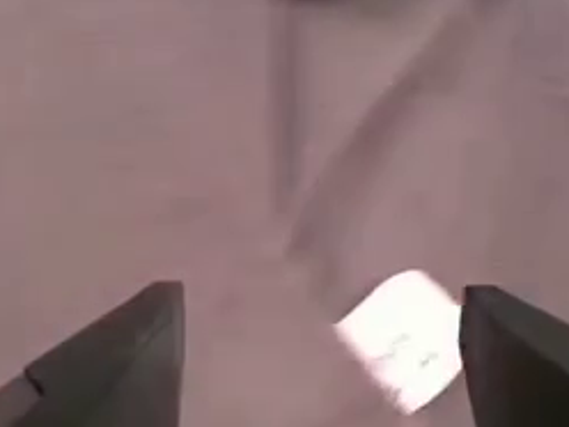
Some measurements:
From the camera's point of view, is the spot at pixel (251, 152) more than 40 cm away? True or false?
false

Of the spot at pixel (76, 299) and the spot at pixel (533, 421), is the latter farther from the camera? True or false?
false

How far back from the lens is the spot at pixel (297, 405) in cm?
22 cm

